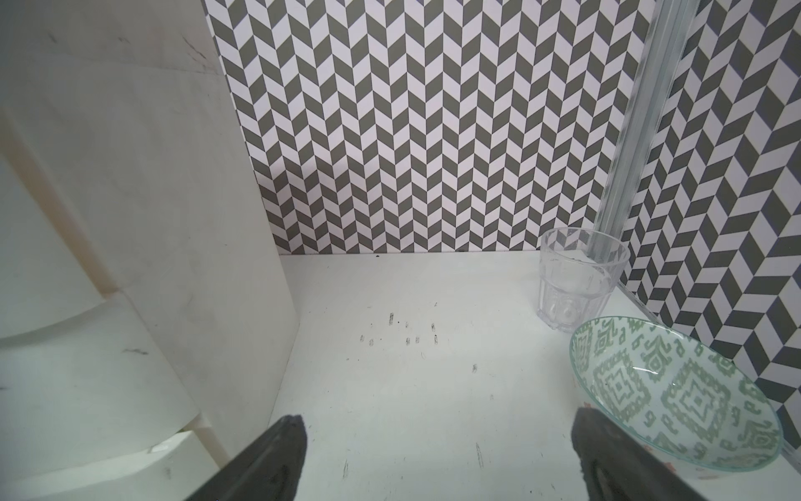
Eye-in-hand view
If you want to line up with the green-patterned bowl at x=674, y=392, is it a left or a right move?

Pretty sure it's right.

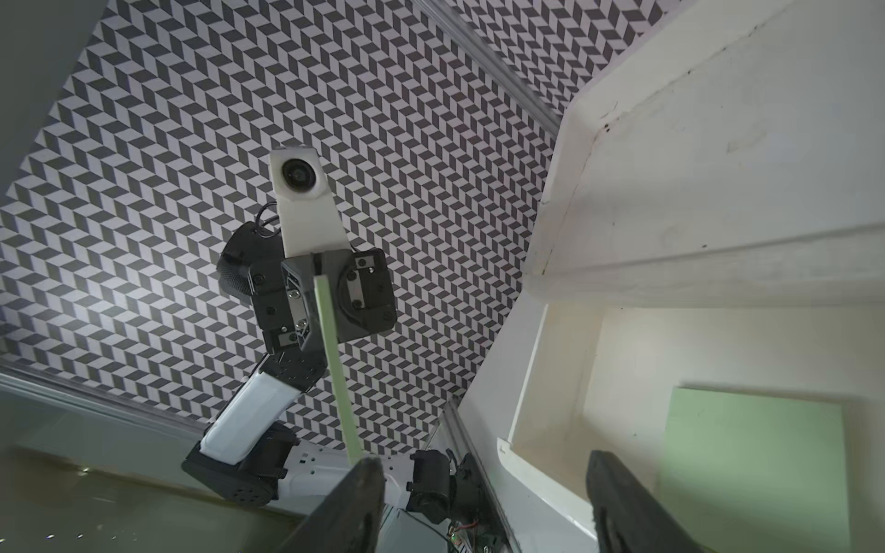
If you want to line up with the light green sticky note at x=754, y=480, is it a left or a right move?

Pretty sure it's right.

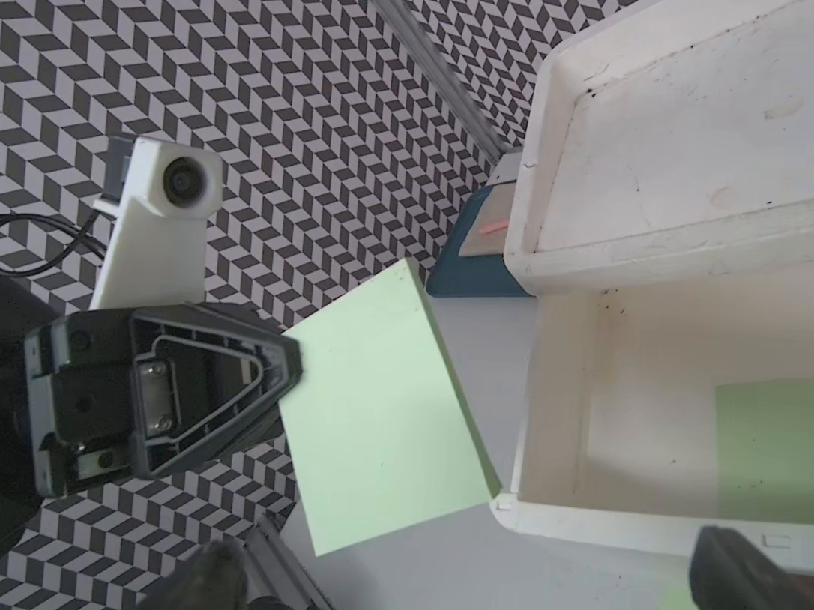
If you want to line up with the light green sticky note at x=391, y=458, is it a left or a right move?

Pretty sure it's left.

